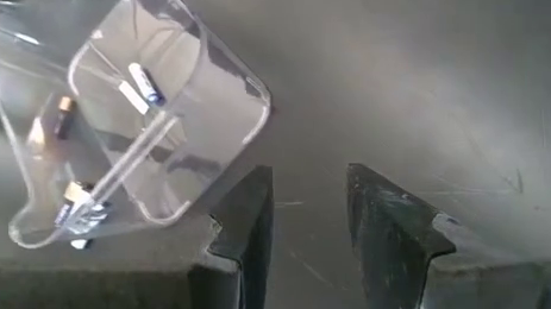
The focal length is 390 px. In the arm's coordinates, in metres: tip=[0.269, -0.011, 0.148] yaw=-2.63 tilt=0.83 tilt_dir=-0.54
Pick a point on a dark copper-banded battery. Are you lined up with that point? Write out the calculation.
Dark copper-banded battery: at (66, 115)
Spot straight below the gripper: (403, 220)
Error right in the picture ≈ -0.310 m
Error up in the picture ≈ 0.111 m
Picture right, in the arm's axes = (cos(yaw), sin(yaw)) = (cos(-2.63), sin(-2.63)) = (-0.872, -0.490)
Picture up, in the arm's axes = (-sin(yaw), cos(yaw)) = (0.490, -0.872)
Move = error right × picture right + error up × picture up = -0.310 × (-0.872, -0.490) + 0.111 × (0.490, -0.872) = (0.325, 0.055) m
Goal = tip + move = (0.269, -0.011) + (0.325, 0.055) = (0.594, 0.044) m
Length of the move = √(0.325² + 0.055²) = 0.330 m
Lined up (within 0.02 m)? 0.330 ≥ 0.02, so no
